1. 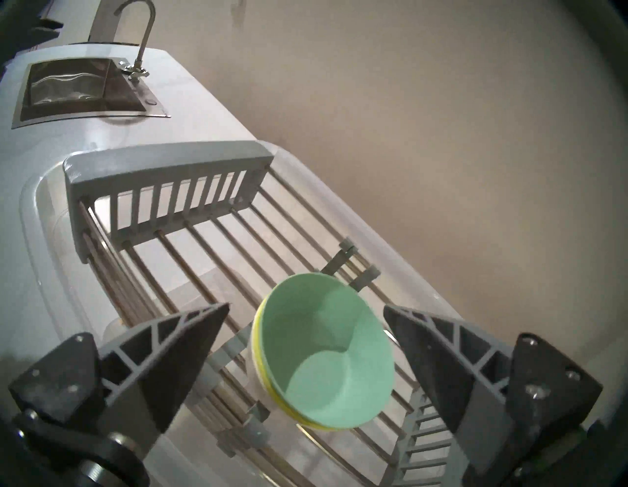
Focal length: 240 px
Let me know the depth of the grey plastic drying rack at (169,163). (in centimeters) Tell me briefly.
Roughly 18.5 centimetres from the viewpoint.
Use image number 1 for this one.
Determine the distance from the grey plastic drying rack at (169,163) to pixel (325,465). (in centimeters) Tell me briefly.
Just about 41.2 centimetres.
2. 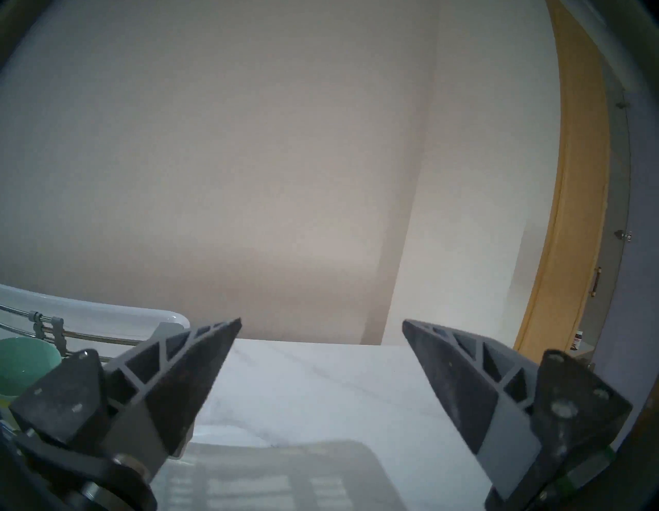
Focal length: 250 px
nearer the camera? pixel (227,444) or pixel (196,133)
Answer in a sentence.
It looks like pixel (227,444) is nearer.
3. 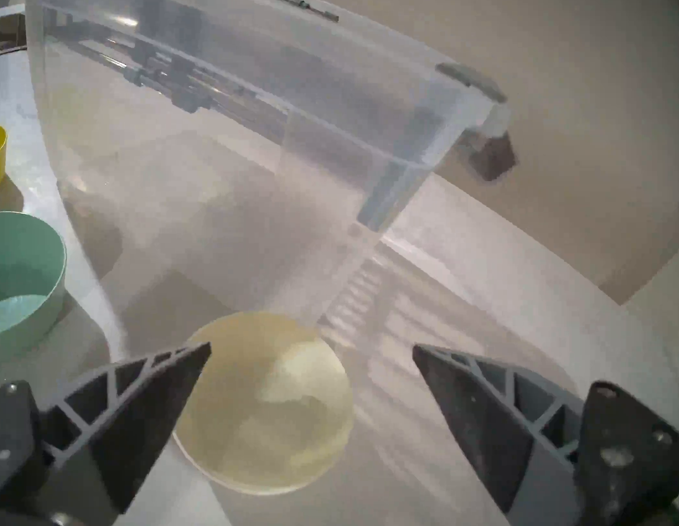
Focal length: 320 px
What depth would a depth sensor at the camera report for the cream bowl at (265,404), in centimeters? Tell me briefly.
Approximately 22.9 centimetres.
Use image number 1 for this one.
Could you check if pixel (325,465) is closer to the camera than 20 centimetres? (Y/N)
N.
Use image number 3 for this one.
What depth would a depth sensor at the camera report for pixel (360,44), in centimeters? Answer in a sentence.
The depth is 10.6 centimetres.
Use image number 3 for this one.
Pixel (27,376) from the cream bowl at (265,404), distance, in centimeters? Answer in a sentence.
It's about 17.1 centimetres.
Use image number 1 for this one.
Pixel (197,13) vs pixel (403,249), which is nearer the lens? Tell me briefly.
Going with pixel (403,249).
